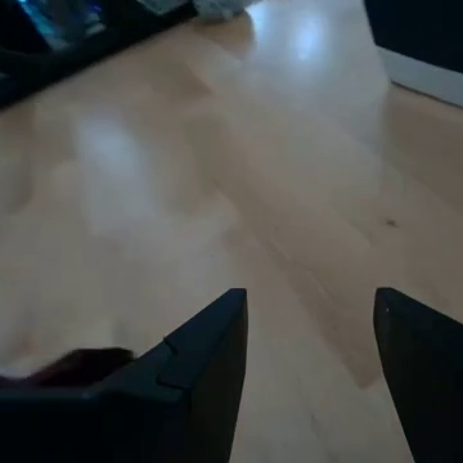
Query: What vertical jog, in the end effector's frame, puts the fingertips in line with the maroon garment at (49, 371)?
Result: down by 6 cm
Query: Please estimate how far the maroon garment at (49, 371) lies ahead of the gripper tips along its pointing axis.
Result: around 5 cm
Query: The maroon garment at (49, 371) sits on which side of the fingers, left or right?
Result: left
